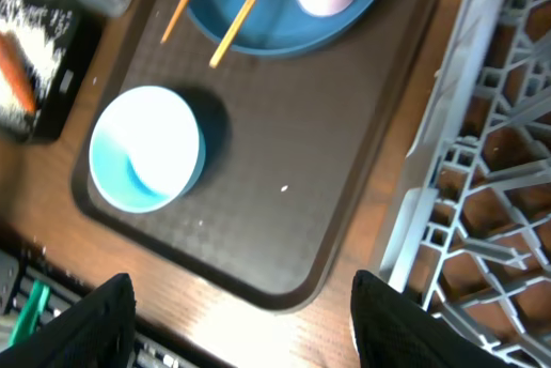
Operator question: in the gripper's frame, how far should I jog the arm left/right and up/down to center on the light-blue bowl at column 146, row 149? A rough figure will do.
left: 10cm, down: 6cm
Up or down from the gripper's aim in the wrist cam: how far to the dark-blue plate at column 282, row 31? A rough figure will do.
up: 6cm
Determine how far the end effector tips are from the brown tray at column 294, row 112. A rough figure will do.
27cm
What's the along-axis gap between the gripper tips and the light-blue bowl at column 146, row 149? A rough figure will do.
28cm
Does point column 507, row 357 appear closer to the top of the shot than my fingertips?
no
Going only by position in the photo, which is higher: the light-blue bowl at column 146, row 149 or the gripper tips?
the light-blue bowl at column 146, row 149
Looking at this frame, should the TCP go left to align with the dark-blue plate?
no
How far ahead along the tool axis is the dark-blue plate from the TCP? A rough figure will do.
30cm
